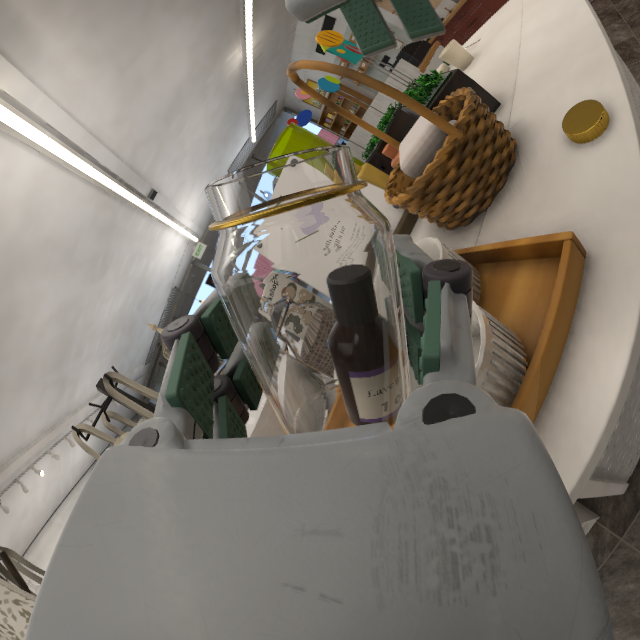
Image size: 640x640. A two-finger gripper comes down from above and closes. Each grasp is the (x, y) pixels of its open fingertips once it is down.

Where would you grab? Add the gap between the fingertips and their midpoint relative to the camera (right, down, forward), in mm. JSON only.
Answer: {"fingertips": [[561, 141], [613, 105]], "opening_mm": 80, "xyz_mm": [269, -197, 141]}

